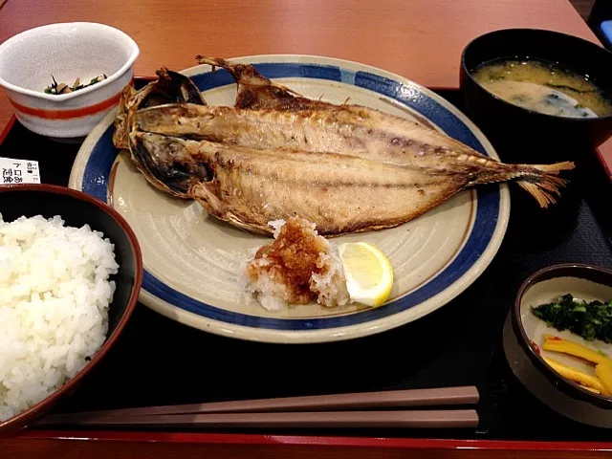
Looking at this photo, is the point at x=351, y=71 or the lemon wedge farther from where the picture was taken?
The point at x=351, y=71 is deeper.

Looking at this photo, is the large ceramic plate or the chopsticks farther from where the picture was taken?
The large ceramic plate is deeper.

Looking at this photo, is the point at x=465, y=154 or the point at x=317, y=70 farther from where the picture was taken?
The point at x=317, y=70 is deeper.

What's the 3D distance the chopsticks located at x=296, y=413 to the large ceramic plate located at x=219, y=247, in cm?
Roughly 11.6 centimeters.

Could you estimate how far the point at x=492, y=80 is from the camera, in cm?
I'd say 53.7 centimeters.

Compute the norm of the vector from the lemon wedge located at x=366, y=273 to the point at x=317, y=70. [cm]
19.3 centimeters

